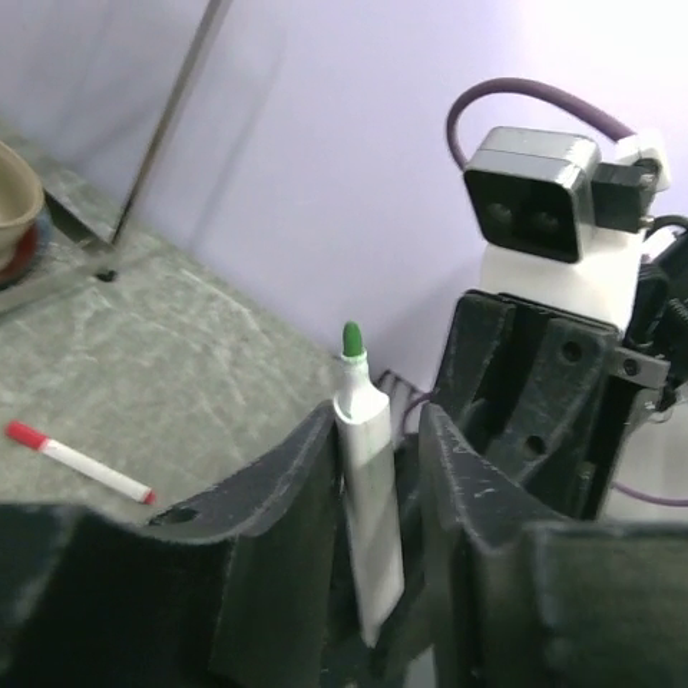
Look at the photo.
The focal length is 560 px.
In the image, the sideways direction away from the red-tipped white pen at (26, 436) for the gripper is right.
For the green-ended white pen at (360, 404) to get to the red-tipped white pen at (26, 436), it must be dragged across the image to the left.
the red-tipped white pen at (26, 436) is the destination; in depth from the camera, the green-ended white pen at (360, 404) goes farther
